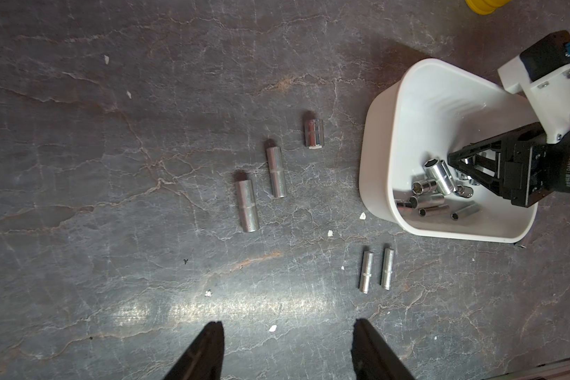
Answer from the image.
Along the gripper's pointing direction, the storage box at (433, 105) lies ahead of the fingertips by 25.7 centimeters.
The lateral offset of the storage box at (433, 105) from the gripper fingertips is 18.8 centimeters right.
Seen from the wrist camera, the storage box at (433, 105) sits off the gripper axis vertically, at 5.1 centimeters up.
